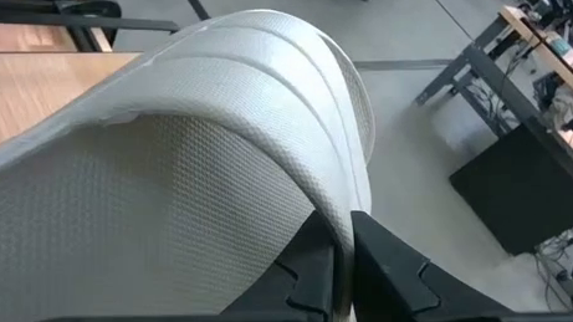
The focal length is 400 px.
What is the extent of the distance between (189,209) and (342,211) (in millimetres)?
60

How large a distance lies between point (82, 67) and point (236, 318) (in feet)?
1.071

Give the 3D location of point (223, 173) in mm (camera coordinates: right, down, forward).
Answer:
(-21, 4, 135)

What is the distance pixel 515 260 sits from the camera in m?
2.302

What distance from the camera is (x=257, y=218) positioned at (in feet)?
0.451

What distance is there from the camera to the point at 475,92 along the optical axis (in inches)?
113.49

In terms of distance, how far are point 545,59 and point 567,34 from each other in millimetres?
475

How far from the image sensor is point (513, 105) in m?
2.419

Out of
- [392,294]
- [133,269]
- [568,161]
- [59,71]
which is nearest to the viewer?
[392,294]

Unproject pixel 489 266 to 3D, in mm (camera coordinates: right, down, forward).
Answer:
(1103, 575, 2144)

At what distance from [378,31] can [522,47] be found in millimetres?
1110

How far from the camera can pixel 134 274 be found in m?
0.122

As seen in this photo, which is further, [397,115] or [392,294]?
[397,115]

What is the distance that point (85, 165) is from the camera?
0.111 m

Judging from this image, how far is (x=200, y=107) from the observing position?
8.2cm

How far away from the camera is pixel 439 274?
2.77 inches

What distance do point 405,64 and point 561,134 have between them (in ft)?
4.226

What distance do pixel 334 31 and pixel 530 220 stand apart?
176.0 centimetres

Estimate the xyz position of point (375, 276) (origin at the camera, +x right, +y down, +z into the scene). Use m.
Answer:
(0.017, 0.022, 0.078)

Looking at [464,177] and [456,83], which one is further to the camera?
[456,83]

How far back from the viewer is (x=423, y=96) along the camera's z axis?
2.866m

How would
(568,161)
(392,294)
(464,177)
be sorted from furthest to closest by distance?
(464,177), (568,161), (392,294)

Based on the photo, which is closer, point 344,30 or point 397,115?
point 397,115
